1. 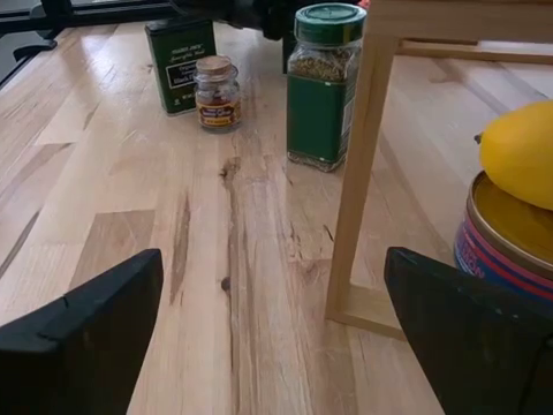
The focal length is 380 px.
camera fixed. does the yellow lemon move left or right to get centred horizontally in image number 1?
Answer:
Left.
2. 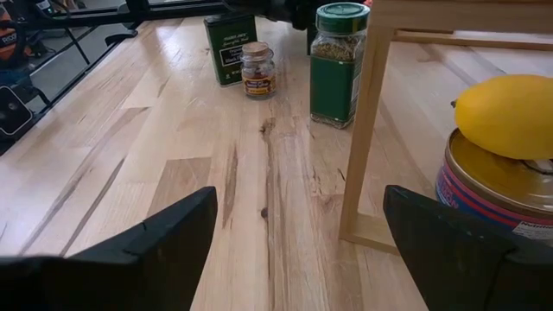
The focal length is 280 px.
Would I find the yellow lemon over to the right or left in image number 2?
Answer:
Right.
